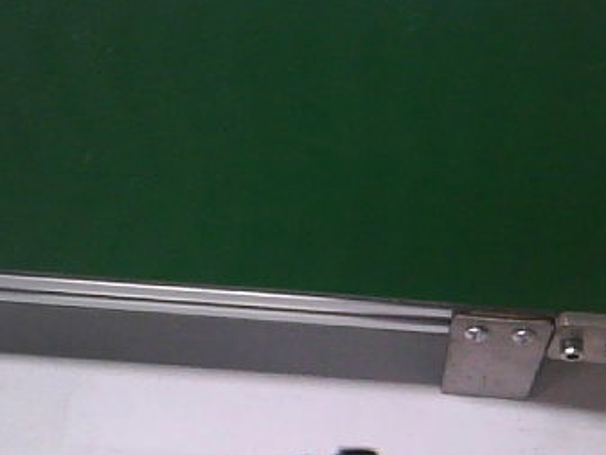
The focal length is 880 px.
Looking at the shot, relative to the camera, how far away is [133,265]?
30.5cm

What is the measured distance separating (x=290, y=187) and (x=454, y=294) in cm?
7.0

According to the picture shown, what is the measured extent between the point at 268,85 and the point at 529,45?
3.96 inches

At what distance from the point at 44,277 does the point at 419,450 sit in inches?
5.99

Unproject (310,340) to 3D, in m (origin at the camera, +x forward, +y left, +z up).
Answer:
(0.320, -0.003, -0.041)

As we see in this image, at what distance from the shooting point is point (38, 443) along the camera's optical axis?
34.8cm

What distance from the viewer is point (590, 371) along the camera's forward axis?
34.4 cm

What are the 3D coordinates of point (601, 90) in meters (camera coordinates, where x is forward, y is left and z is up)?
(0.329, -0.110, 0.050)

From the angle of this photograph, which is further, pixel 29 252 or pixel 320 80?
pixel 320 80

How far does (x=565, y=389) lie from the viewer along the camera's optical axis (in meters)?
0.34

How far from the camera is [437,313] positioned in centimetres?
29.1

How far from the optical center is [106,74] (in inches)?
13.73

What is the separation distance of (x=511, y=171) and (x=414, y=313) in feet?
0.21

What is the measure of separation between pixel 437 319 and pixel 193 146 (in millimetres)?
110

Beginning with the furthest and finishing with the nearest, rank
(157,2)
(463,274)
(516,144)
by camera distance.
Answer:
(157,2), (516,144), (463,274)

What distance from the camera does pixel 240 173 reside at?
0.32 metres

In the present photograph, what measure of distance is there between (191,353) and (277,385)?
0.04 meters

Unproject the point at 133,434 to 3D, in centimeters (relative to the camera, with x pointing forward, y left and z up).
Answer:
(34.6, 6.6, -8.1)

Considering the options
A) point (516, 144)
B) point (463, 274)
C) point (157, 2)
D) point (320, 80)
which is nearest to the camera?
point (463, 274)

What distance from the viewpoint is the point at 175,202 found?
0.32 meters

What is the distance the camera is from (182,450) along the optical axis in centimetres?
34.1

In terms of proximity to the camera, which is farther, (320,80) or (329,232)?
(320,80)

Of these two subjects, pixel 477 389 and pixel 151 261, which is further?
pixel 477 389
